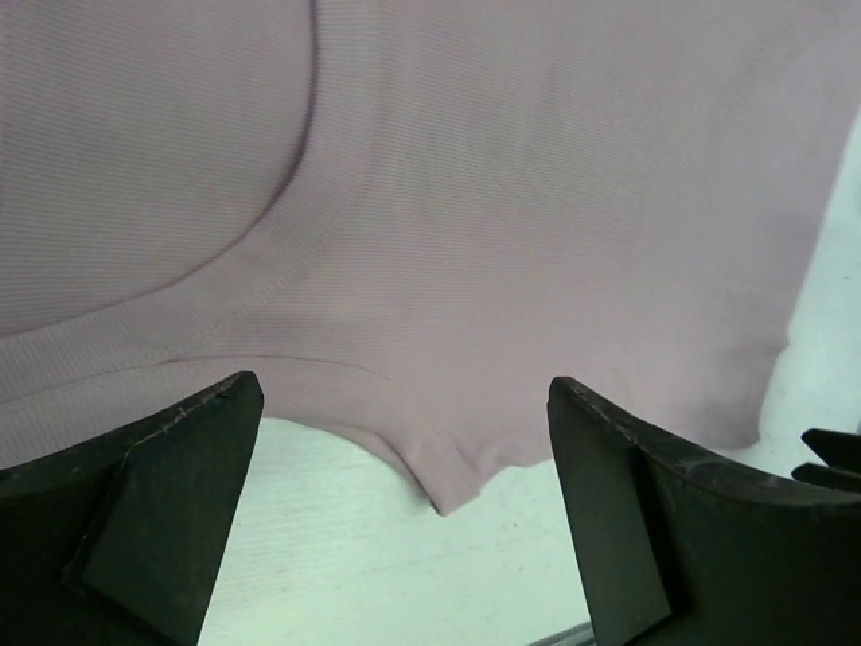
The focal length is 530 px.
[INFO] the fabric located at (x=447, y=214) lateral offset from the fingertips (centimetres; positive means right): 1.6
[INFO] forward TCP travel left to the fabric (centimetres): 10.1
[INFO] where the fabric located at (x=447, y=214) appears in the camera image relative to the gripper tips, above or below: above
